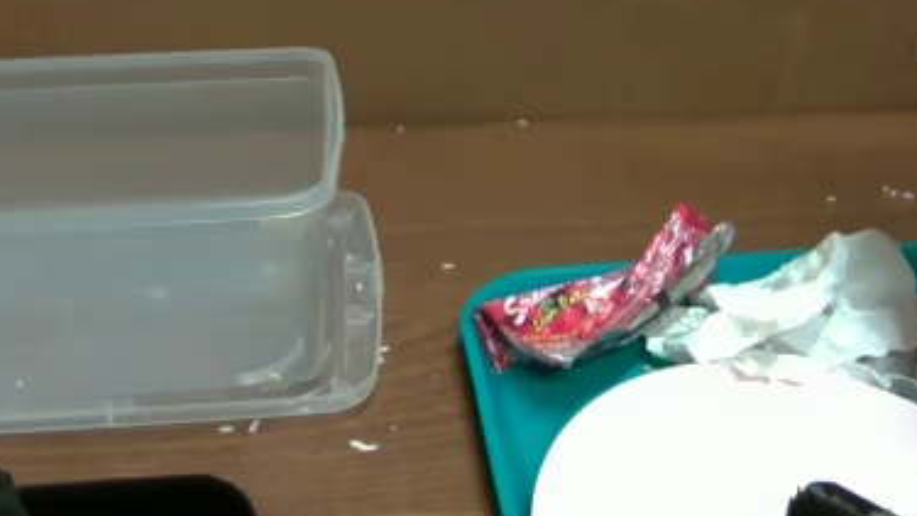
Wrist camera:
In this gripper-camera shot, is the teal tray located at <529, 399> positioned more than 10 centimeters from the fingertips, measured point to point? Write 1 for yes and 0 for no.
1
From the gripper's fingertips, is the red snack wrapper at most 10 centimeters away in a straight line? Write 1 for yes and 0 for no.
0
